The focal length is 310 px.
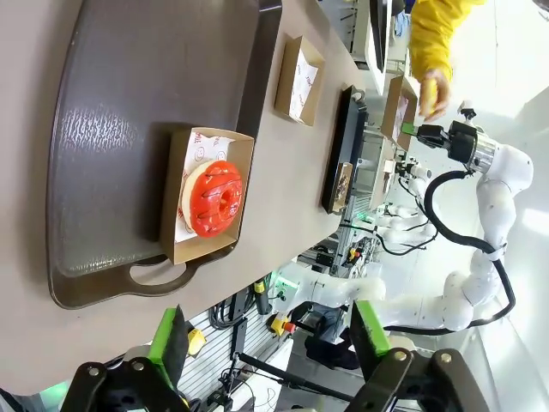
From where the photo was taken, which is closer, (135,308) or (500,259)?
(135,308)

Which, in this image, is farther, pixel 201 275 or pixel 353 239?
pixel 353 239

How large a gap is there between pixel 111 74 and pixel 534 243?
3.828 meters

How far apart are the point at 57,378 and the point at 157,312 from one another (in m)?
0.156

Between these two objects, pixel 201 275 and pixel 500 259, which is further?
pixel 500 259

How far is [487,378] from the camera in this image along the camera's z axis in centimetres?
247.5

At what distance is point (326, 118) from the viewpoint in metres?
0.760

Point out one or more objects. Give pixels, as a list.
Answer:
- yellow donut (428, 93)

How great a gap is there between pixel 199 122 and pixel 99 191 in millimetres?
148

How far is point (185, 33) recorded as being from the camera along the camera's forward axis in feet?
0.940

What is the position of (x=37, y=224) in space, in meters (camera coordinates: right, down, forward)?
(-0.188, 0.011, 0.195)

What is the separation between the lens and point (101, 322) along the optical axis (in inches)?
10.87

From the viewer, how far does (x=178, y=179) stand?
295 millimetres

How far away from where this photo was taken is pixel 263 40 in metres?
0.394

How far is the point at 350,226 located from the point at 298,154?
1.951 meters

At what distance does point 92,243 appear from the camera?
0.252 meters

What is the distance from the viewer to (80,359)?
252mm

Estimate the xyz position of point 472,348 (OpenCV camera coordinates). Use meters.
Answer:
(2.554, 1.778, 3.155)
